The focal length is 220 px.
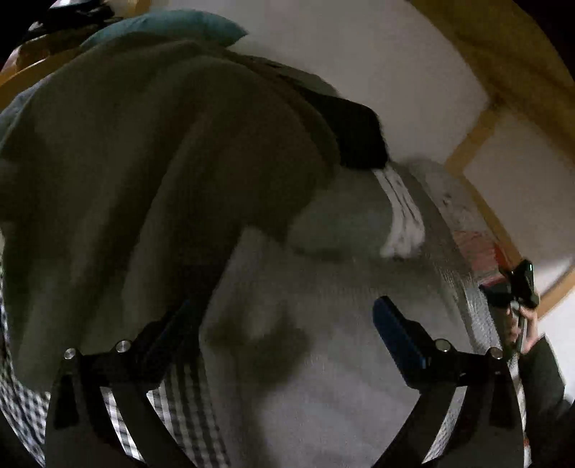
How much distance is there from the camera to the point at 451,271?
589 mm

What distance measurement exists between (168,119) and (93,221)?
115 mm

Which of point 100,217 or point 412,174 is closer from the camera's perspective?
point 100,217

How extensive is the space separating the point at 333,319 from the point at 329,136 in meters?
0.273

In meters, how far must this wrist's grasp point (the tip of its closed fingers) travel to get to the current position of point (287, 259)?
0.142

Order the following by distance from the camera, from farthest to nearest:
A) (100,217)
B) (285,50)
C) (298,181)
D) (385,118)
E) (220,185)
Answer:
1. (385,118)
2. (285,50)
3. (298,181)
4. (220,185)
5. (100,217)

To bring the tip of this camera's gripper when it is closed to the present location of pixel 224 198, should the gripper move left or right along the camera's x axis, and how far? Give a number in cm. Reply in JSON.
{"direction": "left", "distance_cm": 5.5}

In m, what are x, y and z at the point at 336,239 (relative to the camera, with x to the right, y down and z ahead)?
(0.078, -0.002, 0.326)

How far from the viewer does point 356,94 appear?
78.1cm

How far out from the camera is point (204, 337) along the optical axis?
182mm

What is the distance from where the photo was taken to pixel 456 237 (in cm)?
77.0

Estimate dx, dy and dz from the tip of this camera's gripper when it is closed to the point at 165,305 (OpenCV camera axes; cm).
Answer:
(-10.1, 2.1, 3.5)

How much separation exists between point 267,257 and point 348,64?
0.913 m

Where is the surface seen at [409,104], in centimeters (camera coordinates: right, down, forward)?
(62.7, -67.7, 82.1)

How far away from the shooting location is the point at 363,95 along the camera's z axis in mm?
786

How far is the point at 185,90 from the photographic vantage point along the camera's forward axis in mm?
172

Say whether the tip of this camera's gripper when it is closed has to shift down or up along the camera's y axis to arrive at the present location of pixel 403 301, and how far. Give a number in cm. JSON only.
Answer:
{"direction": "down", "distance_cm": 8.2}

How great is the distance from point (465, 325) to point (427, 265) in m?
0.219

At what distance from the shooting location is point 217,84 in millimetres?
191

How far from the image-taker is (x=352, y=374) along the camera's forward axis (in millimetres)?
230

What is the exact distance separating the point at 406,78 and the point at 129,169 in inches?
45.37

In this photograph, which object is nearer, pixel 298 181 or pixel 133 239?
pixel 133 239

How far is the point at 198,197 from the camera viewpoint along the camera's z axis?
0.183 m

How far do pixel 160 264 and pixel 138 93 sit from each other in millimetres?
174

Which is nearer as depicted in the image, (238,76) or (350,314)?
(238,76)

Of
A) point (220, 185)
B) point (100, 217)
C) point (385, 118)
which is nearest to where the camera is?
point (100, 217)

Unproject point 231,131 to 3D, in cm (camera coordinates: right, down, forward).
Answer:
(-5.2, -10.8, 19.7)
